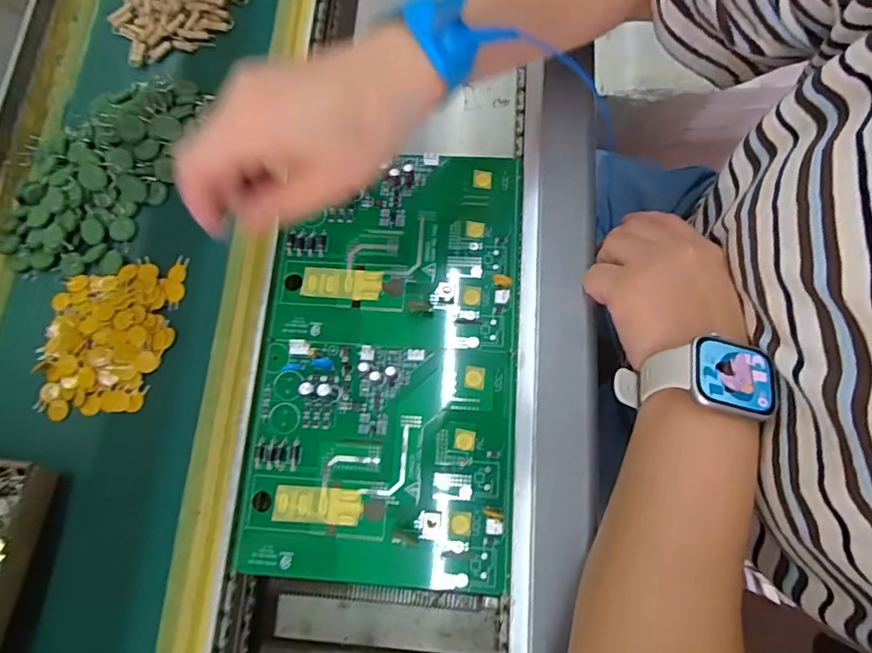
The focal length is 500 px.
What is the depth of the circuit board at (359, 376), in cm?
32.0
